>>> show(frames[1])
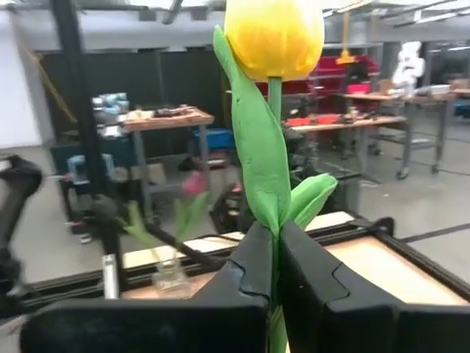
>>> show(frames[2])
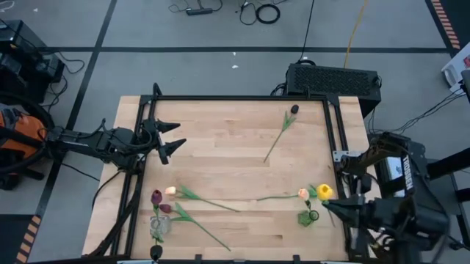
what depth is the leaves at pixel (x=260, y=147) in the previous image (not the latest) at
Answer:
10 cm
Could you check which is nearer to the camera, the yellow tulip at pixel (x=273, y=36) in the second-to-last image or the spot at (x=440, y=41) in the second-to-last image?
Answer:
the yellow tulip at pixel (x=273, y=36) in the second-to-last image
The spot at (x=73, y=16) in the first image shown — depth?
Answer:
60 cm
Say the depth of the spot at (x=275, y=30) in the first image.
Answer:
10 cm
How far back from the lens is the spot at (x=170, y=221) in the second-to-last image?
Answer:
301 cm
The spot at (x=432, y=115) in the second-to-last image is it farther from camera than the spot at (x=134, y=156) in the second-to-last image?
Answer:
yes
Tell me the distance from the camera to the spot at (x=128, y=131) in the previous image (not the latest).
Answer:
270 cm
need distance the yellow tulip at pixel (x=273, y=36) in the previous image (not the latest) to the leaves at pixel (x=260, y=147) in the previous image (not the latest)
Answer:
4 cm
